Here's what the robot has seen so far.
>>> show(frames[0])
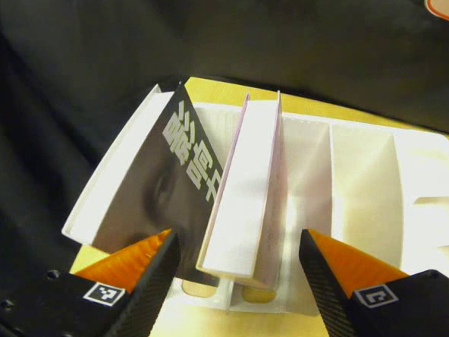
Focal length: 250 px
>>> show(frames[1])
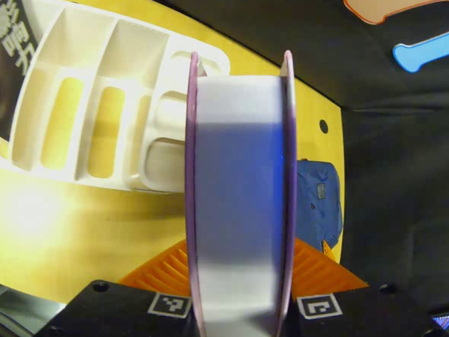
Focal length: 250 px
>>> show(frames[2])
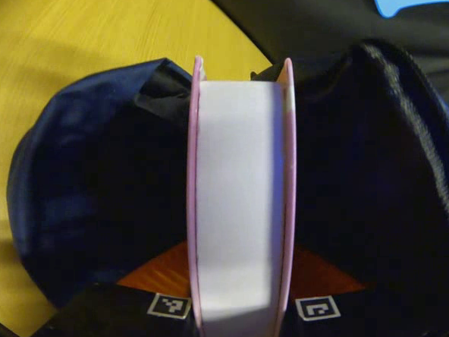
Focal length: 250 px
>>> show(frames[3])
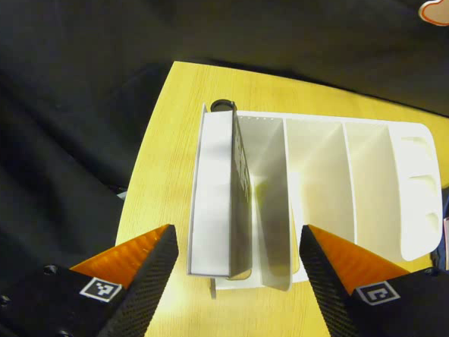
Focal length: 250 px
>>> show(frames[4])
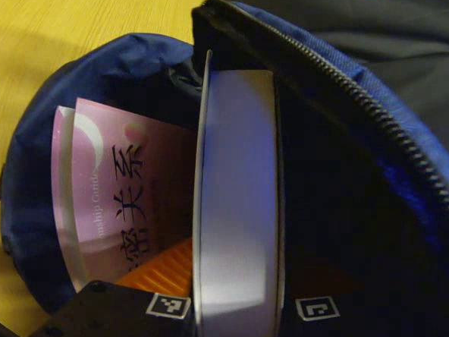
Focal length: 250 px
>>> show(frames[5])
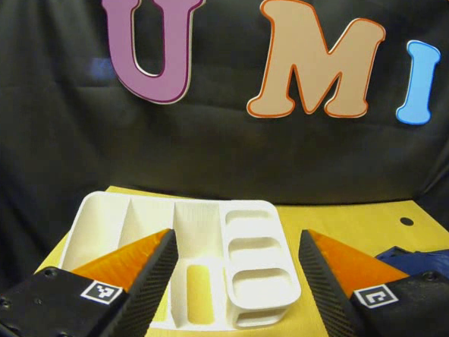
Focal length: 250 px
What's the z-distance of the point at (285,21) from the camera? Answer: It's about 40.8 centimeters away.
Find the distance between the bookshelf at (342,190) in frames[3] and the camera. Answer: Depth: 30.6 centimeters.
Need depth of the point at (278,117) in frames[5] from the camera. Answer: The depth is 55.3 centimeters.
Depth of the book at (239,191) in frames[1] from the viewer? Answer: The book at (239,191) in frames[1] sits about 7.8 centimeters away.
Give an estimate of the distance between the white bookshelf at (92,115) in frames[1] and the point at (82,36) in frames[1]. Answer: roughly 18.0 centimeters
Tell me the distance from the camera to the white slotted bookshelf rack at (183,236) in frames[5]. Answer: 47.3 centimeters or so.
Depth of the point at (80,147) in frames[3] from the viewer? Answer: 55.6 centimeters from the camera.
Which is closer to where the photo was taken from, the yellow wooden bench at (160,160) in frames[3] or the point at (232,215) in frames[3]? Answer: Looks like the point at (232,215) in frames[3].
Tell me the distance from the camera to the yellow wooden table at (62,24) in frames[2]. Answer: About 16.9 centimeters.
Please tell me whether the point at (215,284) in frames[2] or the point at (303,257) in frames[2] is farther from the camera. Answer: The point at (303,257) in frames[2] is deeper.
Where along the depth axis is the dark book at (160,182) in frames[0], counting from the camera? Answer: Its depth is about 17.7 centimeters.
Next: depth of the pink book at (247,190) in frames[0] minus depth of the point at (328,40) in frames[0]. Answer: Depth difference is -19.5 centimeters.
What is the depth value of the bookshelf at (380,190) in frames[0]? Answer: About 25.4 centimeters from the camera.
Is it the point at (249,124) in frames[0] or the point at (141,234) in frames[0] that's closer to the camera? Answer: That would be the point at (141,234) in frames[0].
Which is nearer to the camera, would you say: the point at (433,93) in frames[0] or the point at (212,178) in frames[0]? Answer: the point at (212,178) in frames[0]
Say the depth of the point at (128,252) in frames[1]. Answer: Around 42.6 centimeters.
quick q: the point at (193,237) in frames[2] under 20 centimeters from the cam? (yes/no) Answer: yes
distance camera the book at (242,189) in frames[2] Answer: I'd estimate 7.9 centimeters.
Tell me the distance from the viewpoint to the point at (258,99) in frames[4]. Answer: Its depth is about 9.7 centimeters.
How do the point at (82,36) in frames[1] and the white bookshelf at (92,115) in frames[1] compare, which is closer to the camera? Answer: The point at (82,36) in frames[1], I think.
